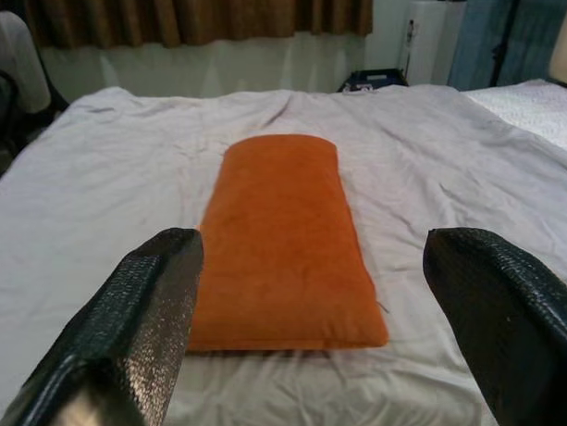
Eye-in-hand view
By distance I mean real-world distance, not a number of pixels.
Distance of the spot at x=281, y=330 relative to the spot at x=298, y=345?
about 25mm
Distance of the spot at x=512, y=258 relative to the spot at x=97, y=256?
about 613mm
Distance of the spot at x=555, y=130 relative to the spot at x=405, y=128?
about 437mm
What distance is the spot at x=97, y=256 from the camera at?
about 584mm
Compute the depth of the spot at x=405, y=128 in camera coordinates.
about 1009mm
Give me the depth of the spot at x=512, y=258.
about 73mm
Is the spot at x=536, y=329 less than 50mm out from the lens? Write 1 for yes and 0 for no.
0
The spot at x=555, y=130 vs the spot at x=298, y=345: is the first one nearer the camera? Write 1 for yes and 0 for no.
0
